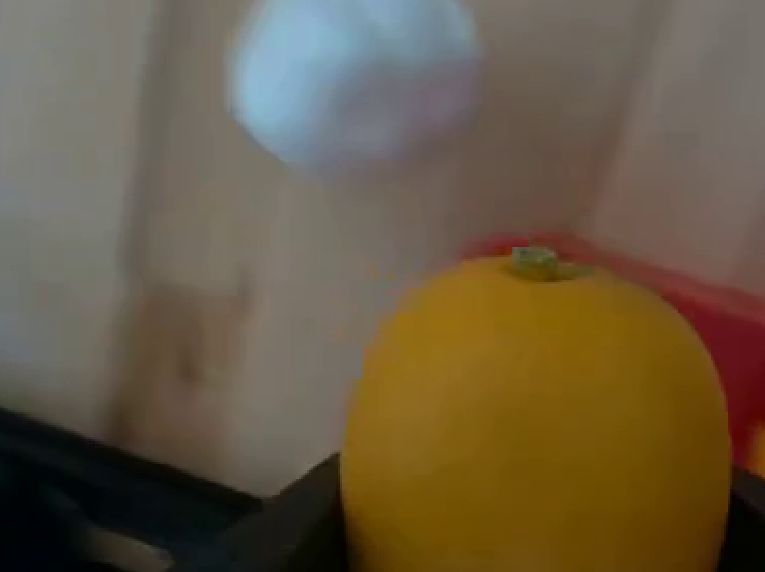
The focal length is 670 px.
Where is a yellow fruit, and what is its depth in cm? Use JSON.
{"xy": [537, 448], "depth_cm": 7.4}
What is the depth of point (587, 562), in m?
0.08
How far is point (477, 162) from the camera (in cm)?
19.9
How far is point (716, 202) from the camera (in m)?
0.20
